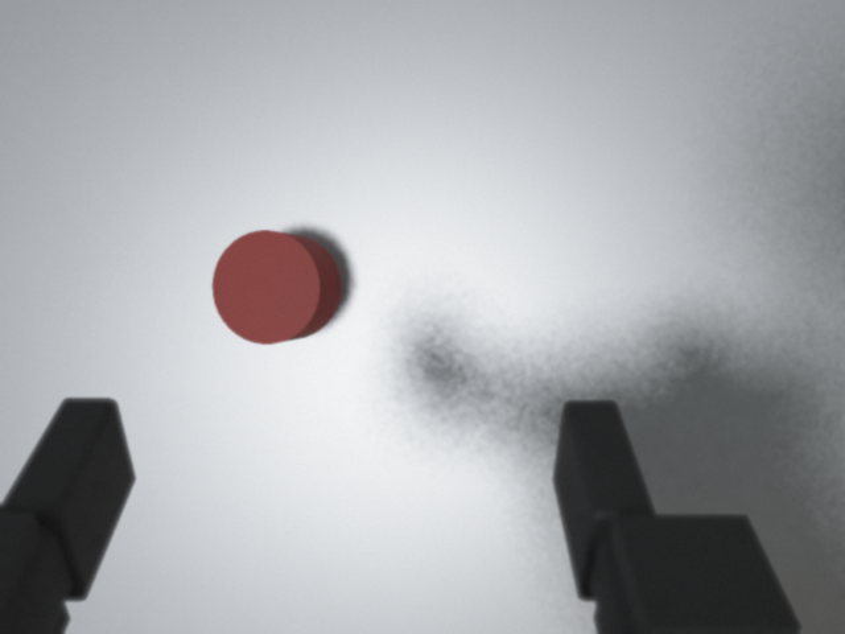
Only counting the approach direction, the cylinder is forward of the fingertip plane by 9.7 cm.
Given the spot at (303, 136) and the spot at (164, 120), the closer one to the gripper is the spot at (303, 136).
Compared with the fingertips, the cylinder sits off to the side by 2.8 cm to the left.
The approach depth from the fingertips to the spot at (190, 256) is about 12.6 cm.
The horizontal offset in the image from the tool tip to the spot at (190, 256) is 6.0 cm to the left.
